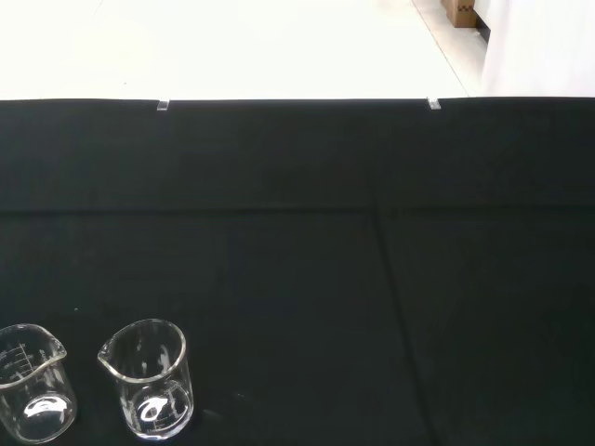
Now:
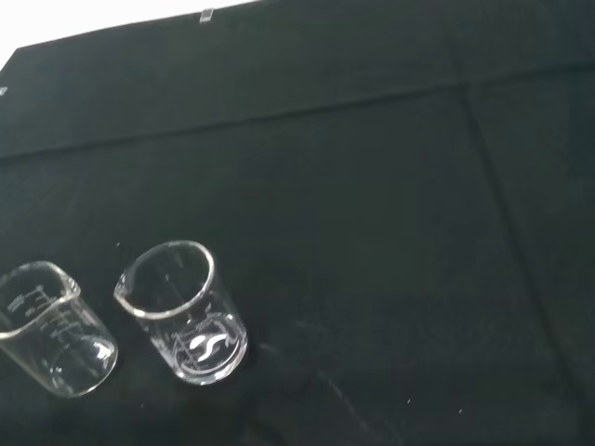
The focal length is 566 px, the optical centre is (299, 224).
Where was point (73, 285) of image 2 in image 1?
[59, 347]
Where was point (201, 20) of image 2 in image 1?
[158, 109]
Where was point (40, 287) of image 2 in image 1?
[22, 345]
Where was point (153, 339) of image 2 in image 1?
[121, 398]
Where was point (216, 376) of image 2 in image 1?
[167, 434]
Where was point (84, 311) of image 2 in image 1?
[54, 369]
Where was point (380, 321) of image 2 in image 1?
[304, 397]
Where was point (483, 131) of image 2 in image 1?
[390, 250]
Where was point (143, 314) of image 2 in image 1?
[122, 378]
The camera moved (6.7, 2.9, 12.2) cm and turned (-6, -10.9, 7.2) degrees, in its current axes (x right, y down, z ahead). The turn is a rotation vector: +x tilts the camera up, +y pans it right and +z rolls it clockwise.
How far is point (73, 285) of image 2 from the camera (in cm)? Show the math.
In image 1: (59, 347)
Lens distortion: small
With the camera's turn undone = (59, 347) rotated by (6, 10.9, -7.2) degrees = (193, 301)
Disparity in x = 193 - 73 = 120 px
Pixels from centre = 193 - 299 = -106 px
Depth = (focal length * move right - pixels from centre * move ahead) / disparity = (566 * 6.7 - (-106) * 12.2) / 120 = (3792.2 - (-1293.2)) / 120 = 5085.4 / 120 = 42.4 cm
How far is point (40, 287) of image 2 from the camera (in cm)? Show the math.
In image 1: (22, 345)
Lens distortion: small
With the camera's turn undone = (22, 345) rotated by (6, 10.9, -7.2) degrees = (161, 303)
Disparity in x = 161 - 40 = 121 px
Pixels from centre = 161 - 299 = -138 px
Depth = (focal length * move right - pixels from centre * move ahead) / disparity = (566 * 6.7 - (-138) * 12.2) / 121 = (3792.2 - (-1683.6)) / 121 = 5475.8 / 121 = 45.3 cm
